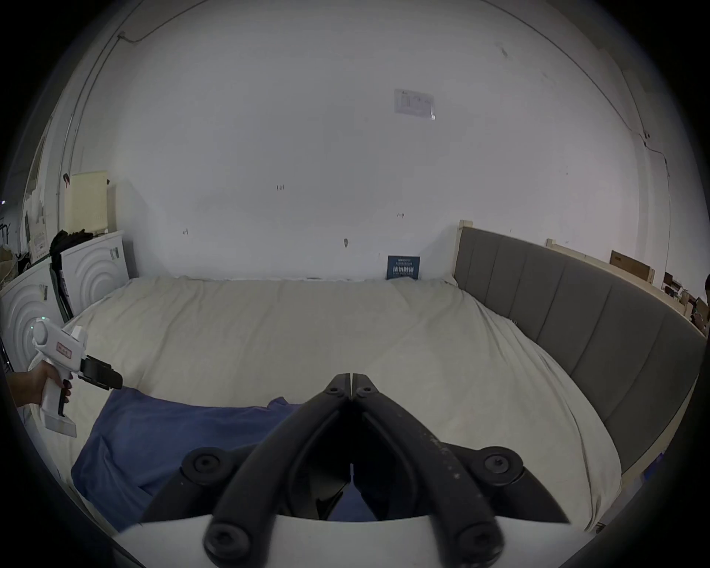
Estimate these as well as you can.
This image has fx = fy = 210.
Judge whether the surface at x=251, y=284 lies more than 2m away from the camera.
No
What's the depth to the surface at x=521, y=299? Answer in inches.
Its depth is about 20.6in.
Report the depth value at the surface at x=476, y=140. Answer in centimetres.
87.1cm or so.
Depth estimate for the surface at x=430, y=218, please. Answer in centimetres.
Estimated at 102.8cm.
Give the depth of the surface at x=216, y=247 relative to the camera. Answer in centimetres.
Depth: 101.8cm.
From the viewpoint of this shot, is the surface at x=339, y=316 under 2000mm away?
Yes
